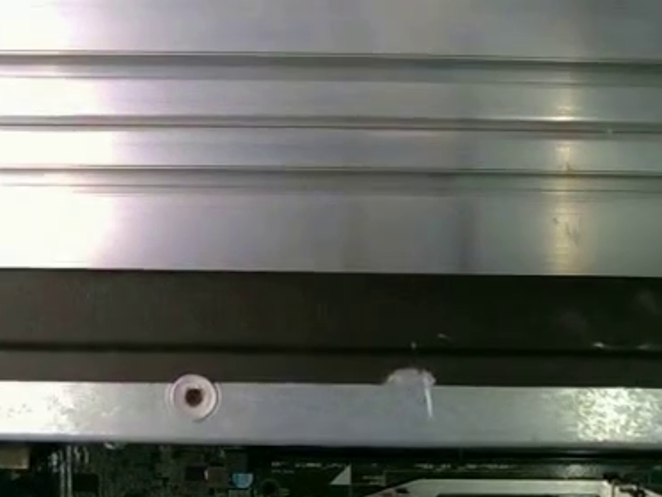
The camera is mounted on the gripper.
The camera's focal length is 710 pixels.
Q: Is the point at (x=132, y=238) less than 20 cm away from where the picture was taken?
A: Nope
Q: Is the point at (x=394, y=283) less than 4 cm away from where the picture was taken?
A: Nope
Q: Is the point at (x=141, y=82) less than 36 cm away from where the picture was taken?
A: Yep
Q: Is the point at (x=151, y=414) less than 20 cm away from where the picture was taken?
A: Yep
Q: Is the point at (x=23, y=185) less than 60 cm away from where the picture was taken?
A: Yep
